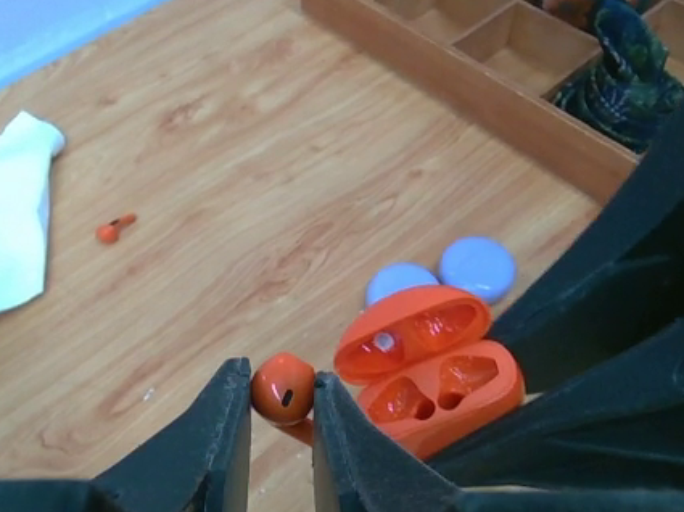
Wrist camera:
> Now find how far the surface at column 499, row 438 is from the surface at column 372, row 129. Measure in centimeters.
~38.7 cm.
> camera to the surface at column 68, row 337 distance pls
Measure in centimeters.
~41.5 cm.
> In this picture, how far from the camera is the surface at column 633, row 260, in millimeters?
~177 mm.
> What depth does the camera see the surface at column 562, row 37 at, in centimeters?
~53.0 cm.
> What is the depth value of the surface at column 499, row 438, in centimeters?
~17.4 cm.
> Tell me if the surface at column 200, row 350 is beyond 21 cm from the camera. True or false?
True.
